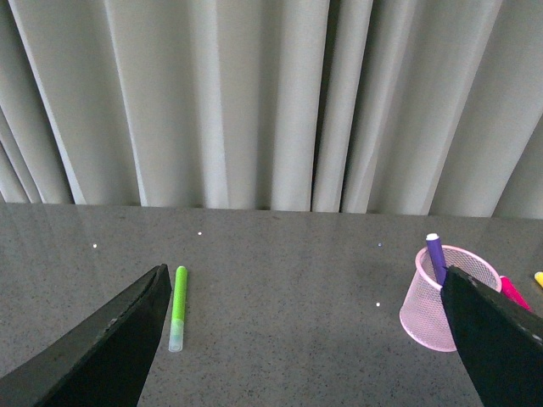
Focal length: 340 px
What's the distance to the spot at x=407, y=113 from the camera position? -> Its depth is about 60.0cm.
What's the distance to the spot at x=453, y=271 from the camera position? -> Its depth is about 9.6cm.
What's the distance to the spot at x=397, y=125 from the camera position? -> Its depth is about 61.5cm.
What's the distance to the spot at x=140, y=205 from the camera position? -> Its depth is about 68.0cm.
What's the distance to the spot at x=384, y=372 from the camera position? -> Its depth is about 37.7cm.
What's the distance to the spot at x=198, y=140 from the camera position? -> Its depth is about 61.3cm.
